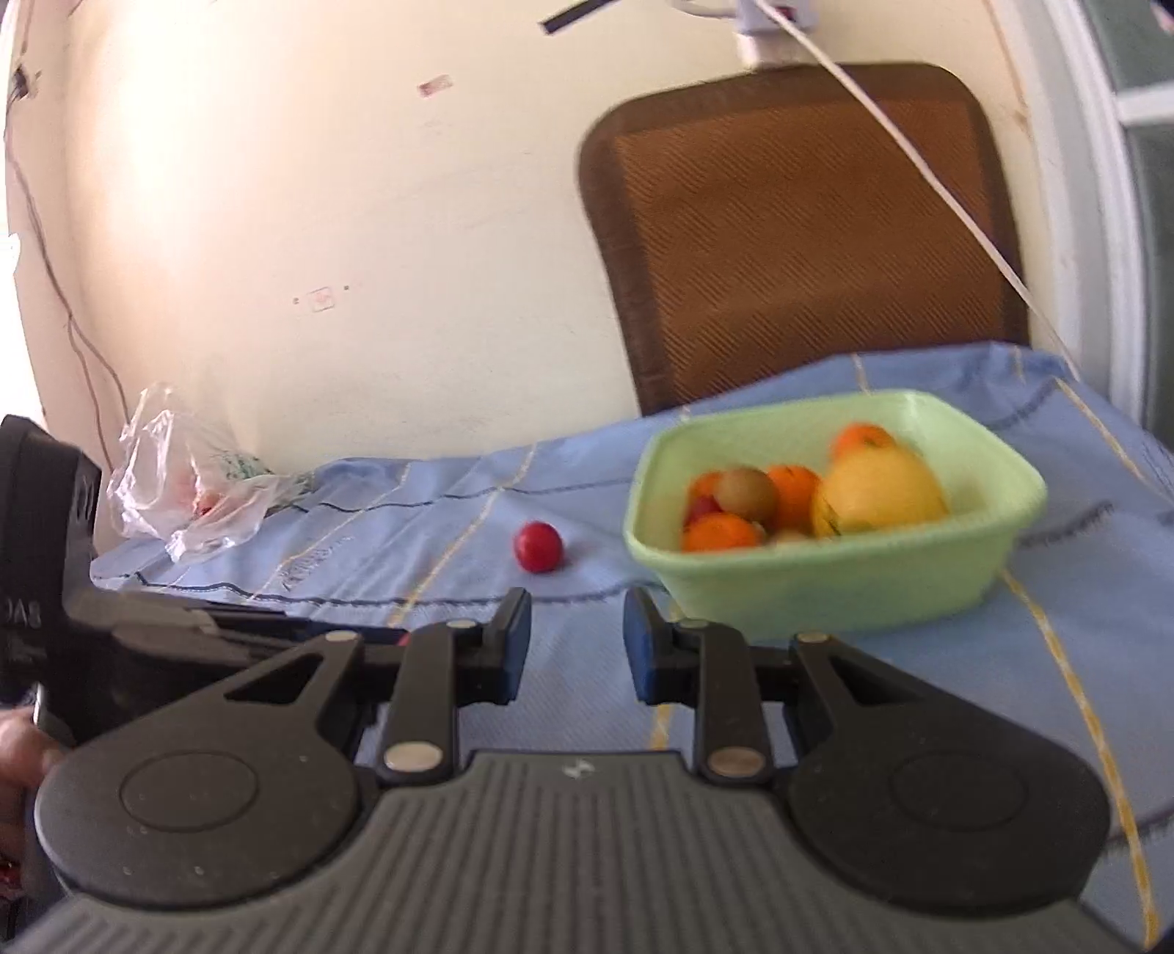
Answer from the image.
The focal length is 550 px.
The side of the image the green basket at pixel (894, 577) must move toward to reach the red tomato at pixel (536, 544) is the left.
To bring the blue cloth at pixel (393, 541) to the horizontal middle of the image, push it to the right.
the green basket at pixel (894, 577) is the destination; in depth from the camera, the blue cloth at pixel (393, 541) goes closer
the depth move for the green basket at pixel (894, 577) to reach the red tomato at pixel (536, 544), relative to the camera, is farther
